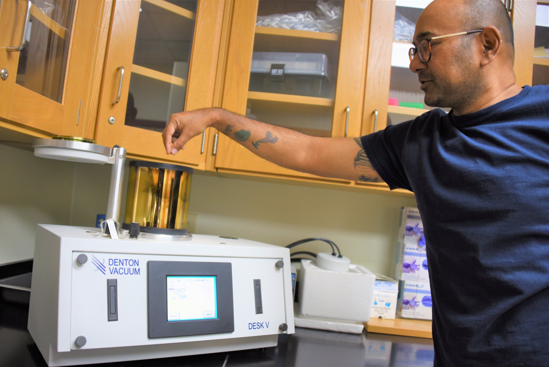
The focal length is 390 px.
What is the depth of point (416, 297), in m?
1.452
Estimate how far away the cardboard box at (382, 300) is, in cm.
141.2
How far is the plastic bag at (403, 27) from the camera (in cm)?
136.7
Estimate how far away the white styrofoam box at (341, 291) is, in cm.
127.6
